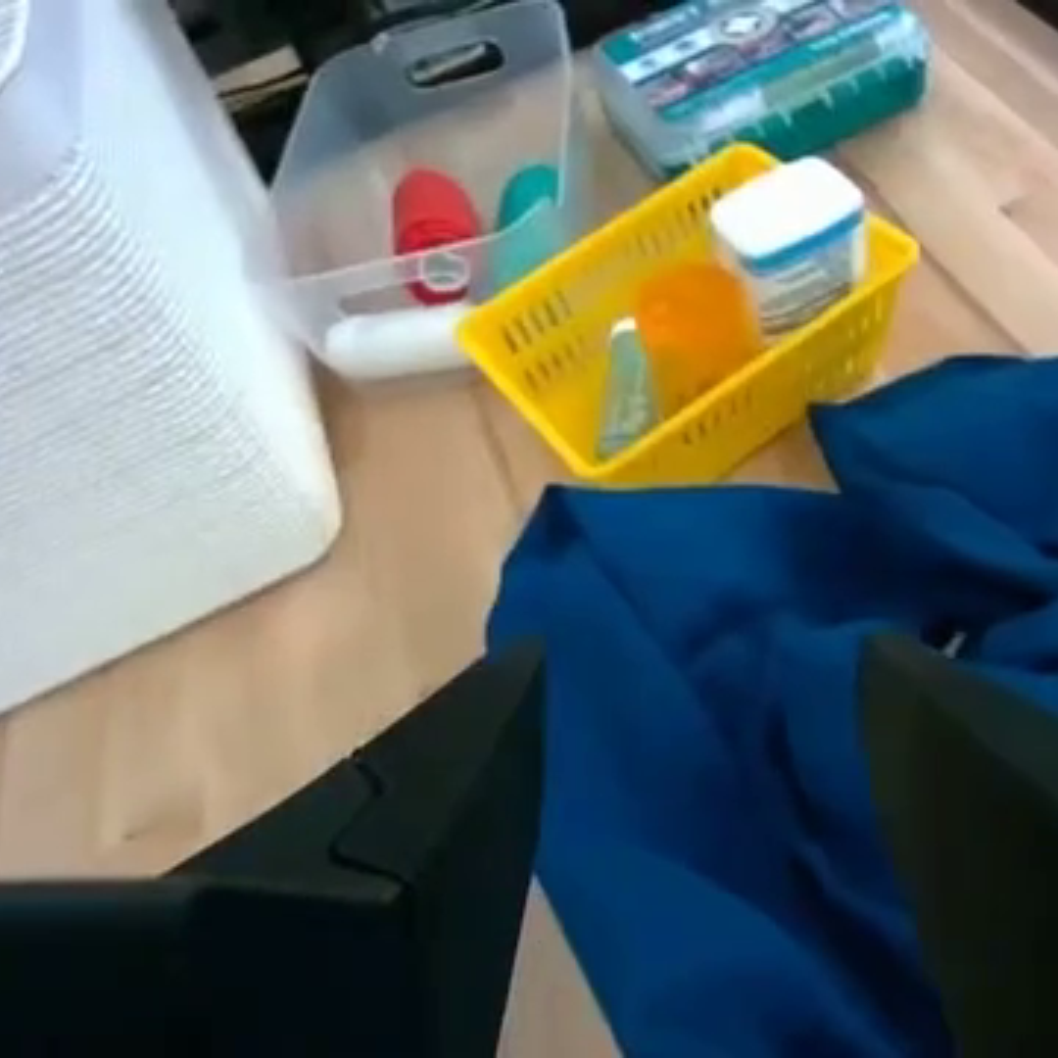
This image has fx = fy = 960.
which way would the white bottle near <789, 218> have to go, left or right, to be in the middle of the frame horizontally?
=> Left.
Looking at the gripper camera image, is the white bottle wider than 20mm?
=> Yes.
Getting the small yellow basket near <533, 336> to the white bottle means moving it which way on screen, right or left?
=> Right.
